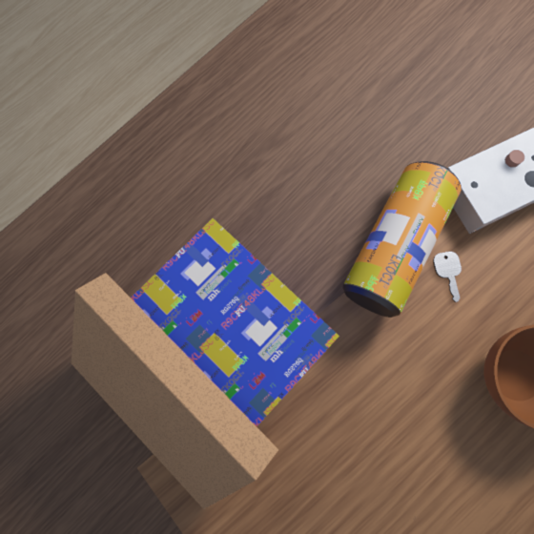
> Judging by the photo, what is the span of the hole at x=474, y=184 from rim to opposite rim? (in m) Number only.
0.007
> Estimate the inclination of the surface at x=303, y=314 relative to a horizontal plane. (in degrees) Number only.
0
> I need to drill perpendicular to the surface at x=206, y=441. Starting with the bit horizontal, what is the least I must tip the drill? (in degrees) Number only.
33
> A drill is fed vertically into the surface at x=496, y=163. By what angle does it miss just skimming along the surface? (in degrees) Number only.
90
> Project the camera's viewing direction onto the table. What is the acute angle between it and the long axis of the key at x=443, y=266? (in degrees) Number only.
5
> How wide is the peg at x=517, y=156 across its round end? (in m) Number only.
0.014
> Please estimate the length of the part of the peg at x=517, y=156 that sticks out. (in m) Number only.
0.008
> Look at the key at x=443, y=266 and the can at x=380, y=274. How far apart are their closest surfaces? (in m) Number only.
0.017
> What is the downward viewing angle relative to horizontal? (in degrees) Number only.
77
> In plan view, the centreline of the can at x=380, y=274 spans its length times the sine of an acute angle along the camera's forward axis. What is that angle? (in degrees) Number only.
61
